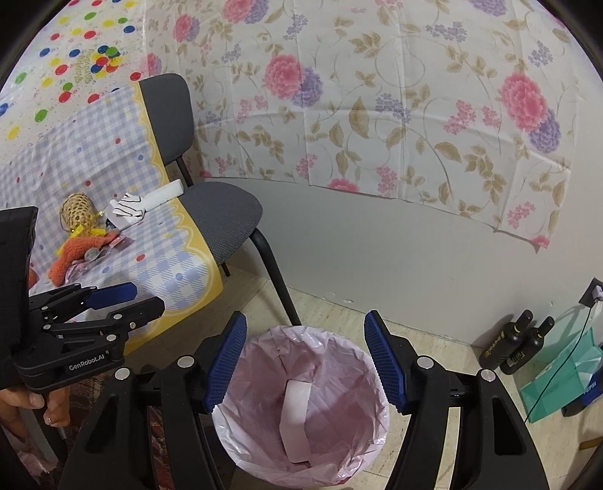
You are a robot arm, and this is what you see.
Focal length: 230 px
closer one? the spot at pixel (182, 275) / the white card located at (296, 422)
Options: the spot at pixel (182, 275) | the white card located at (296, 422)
the spot at pixel (182, 275)
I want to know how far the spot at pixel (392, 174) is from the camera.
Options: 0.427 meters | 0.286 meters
0.427 meters
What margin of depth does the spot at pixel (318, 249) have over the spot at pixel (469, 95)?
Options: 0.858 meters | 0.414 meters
0.414 meters
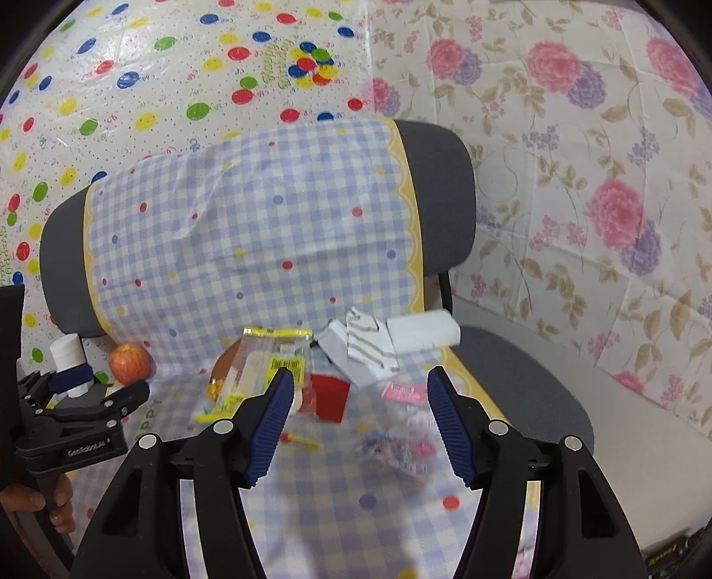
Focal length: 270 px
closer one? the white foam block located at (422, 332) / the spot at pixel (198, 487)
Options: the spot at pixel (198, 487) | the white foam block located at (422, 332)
the spot at pixel (198, 487)
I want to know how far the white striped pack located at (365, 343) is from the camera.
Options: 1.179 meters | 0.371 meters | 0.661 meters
0.371 meters
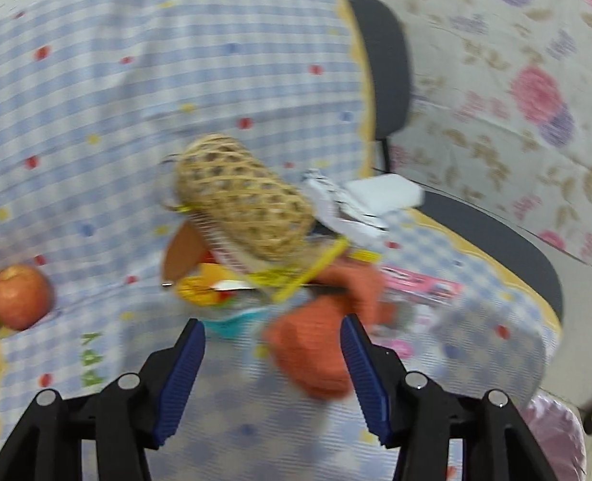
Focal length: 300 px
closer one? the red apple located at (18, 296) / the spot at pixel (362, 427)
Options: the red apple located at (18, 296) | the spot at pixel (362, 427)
the spot at pixel (362, 427)
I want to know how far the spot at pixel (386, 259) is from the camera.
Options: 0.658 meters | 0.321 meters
0.321 meters
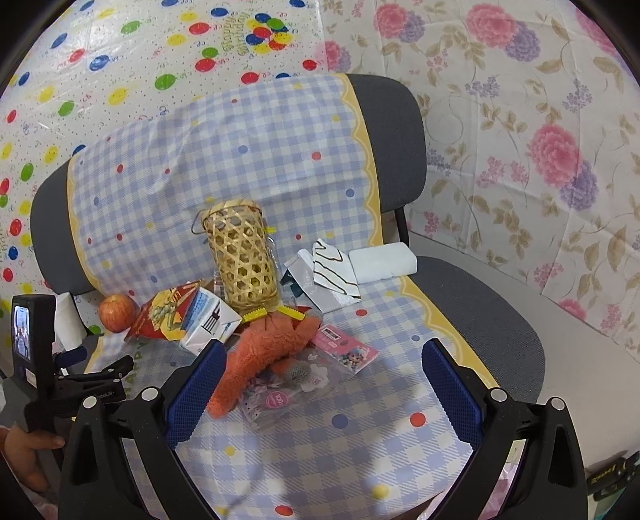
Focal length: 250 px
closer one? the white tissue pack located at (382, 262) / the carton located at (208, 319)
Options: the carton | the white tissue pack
the carton
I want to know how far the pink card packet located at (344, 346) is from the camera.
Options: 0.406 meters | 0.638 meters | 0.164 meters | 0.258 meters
0.258 meters
